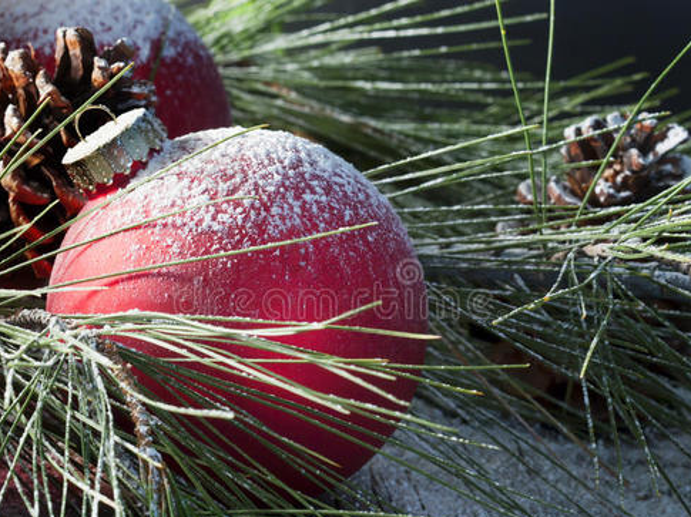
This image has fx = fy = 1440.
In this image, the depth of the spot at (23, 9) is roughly 30.7 cm.
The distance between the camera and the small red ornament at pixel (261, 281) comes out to 23.8 cm.
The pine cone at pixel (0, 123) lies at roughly 27.7 cm from the camera.
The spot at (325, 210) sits 24.6 cm from the camera.
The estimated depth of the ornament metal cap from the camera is 25.5 cm.
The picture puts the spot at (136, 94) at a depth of 27.2 cm.
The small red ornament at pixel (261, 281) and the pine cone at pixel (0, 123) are 7.2 cm apart.
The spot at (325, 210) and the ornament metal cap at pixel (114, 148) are 4.0 cm apart.
